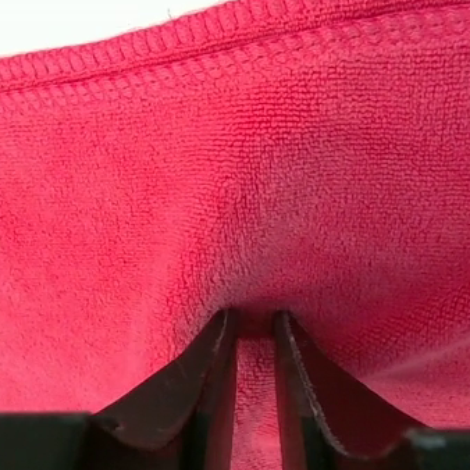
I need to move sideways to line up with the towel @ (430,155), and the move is 4 cm right.
